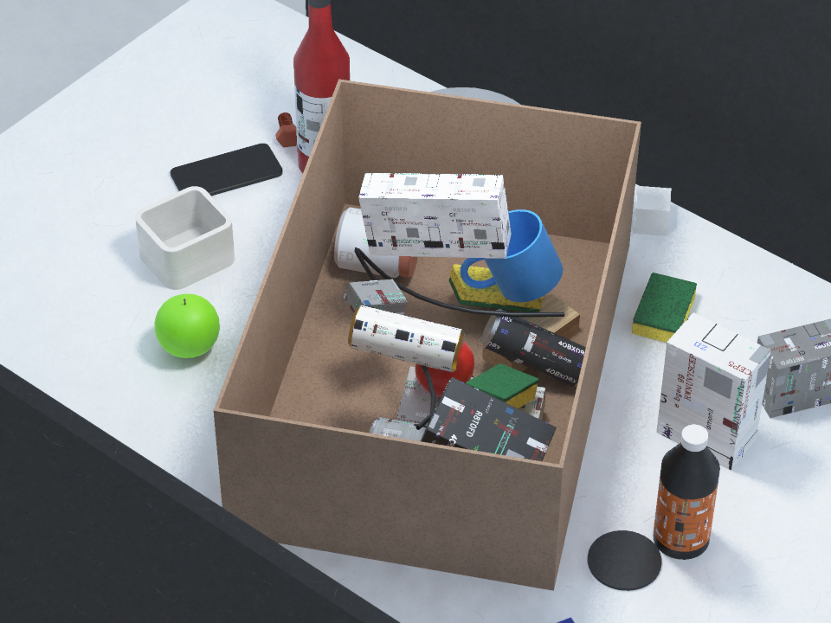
how far the sponge near column 506, row 385 from the surface at column 327, row 203
Answer in m.
=> 0.41m.
does the mug near column 522, row 261 exceed 1.4m in distance from the camera
=> Yes.
Tell me the distance from the camera to the sponge near column 506, row 385. Answer in m.
=> 2.76m.
What's the range from the camera to the block near column 652, row 210 in m?
=> 3.06m.
What's the distance from my viewpoint to the surface at column 719, row 498 in m?
=> 2.77m.
Estimate depth: the surface at column 327, row 203. Answer in m.
=> 3.01m.
Is the surface at column 106, row 369 less than 1m out from the lens?
=> No.
The surface at column 343, row 264: more than 2m from the lens or not?
=> Yes.
